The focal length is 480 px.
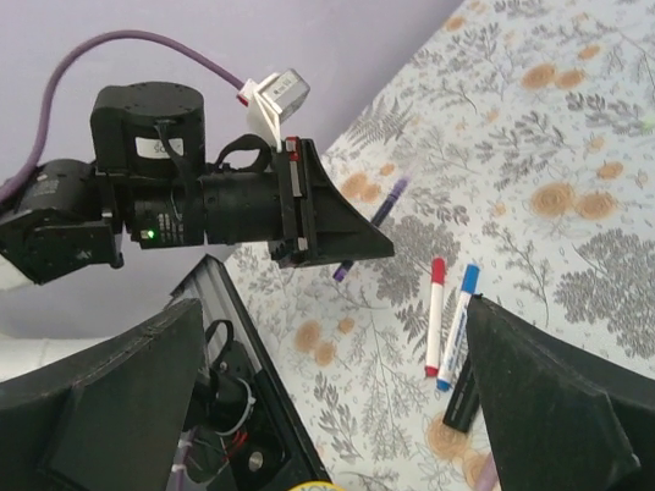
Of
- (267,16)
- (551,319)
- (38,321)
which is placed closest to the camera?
(551,319)

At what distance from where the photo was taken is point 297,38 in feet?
2.286

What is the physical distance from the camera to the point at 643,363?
33.4 centimetres

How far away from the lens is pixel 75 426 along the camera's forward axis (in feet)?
0.258

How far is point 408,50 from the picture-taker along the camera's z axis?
30.51 inches

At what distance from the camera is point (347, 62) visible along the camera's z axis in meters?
0.745

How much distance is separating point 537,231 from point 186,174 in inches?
12.46

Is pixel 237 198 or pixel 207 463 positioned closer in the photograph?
pixel 237 198

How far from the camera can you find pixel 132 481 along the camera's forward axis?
0.099m

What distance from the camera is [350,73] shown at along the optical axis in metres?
0.755

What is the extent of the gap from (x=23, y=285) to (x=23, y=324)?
464 millimetres

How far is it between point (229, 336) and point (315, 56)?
426mm

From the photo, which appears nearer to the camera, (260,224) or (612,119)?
(260,224)

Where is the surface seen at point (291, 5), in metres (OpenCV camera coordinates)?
(-0.050, -0.337, 0.673)

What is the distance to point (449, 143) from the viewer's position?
584mm

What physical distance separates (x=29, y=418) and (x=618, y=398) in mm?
86

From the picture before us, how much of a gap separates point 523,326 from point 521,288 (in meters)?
0.336

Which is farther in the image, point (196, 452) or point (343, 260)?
point (196, 452)

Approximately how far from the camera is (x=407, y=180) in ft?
1.963

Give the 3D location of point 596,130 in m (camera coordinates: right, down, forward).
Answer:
(0.263, -0.113, 0.459)

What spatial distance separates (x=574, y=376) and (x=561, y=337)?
33.2 centimetres

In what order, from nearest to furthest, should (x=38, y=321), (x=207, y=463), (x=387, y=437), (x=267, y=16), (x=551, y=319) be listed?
(x=551, y=319) < (x=387, y=437) < (x=207, y=463) < (x=267, y=16) < (x=38, y=321)

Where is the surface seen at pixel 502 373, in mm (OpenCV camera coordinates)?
(43, 31, 116)
